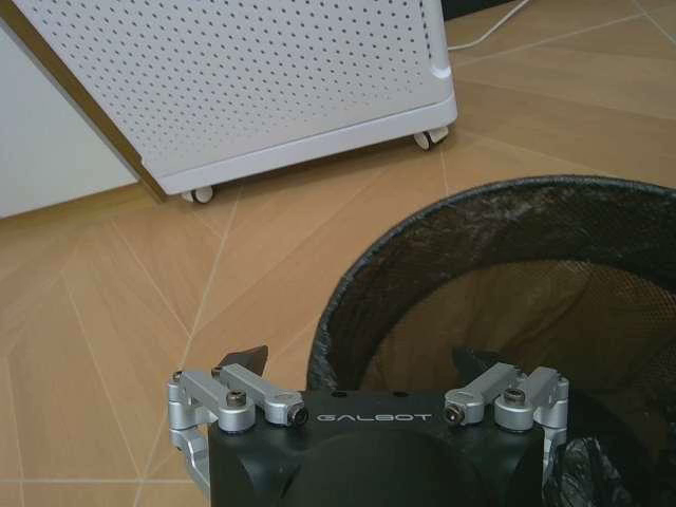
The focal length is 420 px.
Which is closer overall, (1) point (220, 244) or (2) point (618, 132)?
(2) point (618, 132)

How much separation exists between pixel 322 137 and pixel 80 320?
1.772 feet

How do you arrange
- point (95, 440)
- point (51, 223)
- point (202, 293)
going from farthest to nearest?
point (51, 223)
point (202, 293)
point (95, 440)

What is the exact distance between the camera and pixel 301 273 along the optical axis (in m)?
0.656

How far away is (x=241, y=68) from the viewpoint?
68.0 centimetres

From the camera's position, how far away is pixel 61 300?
31.15 inches

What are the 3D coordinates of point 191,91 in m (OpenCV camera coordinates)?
(-0.251, -0.287, 0.710)

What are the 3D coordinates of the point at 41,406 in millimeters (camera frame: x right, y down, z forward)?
(-455, 225, 636)

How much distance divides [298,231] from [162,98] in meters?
0.332

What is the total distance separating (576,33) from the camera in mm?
832

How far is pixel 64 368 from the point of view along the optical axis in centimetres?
67.2

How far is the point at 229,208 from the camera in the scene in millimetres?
846

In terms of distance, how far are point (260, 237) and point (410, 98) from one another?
34.8 cm

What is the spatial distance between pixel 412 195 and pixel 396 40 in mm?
238

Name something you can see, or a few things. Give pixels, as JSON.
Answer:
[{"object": "trash bin", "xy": [507, 275]}]

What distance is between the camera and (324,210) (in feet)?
2.431

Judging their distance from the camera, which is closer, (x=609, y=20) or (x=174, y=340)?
(x=174, y=340)

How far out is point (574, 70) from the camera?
2.473 ft
